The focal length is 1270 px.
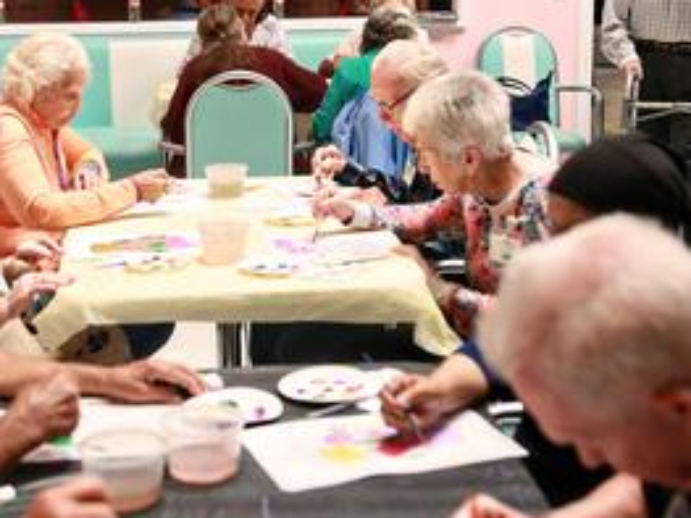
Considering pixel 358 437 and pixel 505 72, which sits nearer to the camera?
pixel 358 437

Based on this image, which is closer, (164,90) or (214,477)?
(214,477)

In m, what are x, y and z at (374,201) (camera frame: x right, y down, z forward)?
(0.08, -0.16, 3.59)

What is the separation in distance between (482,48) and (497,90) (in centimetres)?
456

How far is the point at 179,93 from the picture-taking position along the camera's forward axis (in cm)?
515

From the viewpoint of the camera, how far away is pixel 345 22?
762cm

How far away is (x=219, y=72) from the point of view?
5043 millimetres

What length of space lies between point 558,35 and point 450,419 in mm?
5923

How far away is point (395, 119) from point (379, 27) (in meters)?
1.30

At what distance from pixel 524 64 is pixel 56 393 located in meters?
5.62

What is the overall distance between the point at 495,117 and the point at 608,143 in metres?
0.66

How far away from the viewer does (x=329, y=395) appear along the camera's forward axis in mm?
2034

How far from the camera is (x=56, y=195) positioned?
3386 millimetres

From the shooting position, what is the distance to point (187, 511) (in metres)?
1.65

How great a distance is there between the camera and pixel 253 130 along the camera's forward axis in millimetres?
4701

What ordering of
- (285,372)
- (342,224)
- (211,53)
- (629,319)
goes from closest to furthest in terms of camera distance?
1. (629,319)
2. (285,372)
3. (342,224)
4. (211,53)

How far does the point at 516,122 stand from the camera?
5.59 meters

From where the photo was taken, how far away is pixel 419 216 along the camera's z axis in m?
3.36

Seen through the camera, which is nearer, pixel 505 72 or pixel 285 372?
pixel 285 372

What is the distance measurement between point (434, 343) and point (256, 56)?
2667mm

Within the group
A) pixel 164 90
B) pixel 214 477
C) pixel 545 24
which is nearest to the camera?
pixel 214 477

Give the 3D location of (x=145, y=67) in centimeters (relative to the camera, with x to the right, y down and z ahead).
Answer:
(-115, -110, 722)

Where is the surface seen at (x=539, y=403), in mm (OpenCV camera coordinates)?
(185, 137, 1235)
